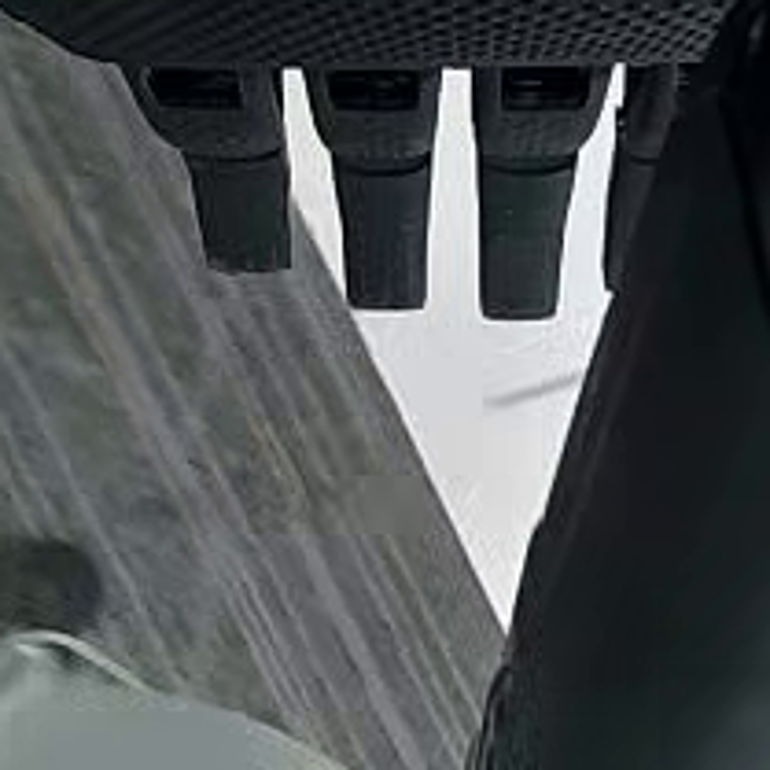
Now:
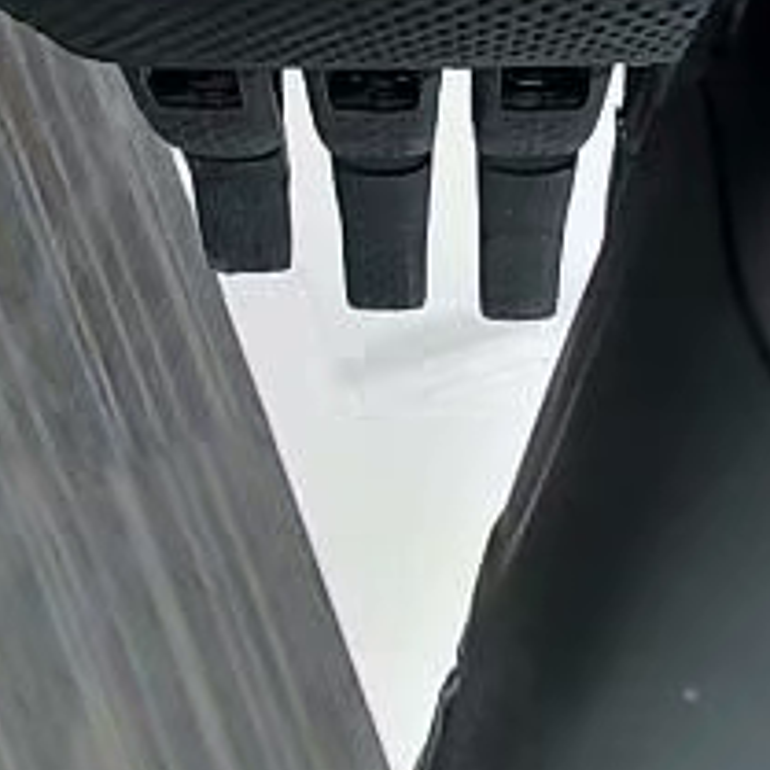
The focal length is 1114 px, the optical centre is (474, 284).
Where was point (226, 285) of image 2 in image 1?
[368, 325]
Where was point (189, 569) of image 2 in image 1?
[374, 599]
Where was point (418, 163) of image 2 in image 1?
on the gripper
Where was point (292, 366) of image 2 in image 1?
[442, 397]
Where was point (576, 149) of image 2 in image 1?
on the gripper
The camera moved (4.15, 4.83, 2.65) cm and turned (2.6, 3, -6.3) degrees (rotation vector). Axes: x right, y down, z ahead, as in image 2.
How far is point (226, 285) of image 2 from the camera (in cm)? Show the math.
Match in image 1: (368, 325)
Lens distortion: small
With the camera's turn undone = (368, 325) rotated by (-2.6, -3, 6.3) degrees = (302, 361)
Disparity in x = 302 - 226 = 76 px
Pixels from centre = 302 - 474 = -172 px
Depth = (focal length * move right - pixels from centre * move ahead) / disparity = (1114 * 4.15 - (-172) * 2.65) / 76 = (4623.1 - (-455.8)) / 76 = 5078.9 / 76 = 66.8 cm
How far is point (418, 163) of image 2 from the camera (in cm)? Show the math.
Match in image 1: it moves with the camera, so can't triangulate
Depth: about 16.3 cm
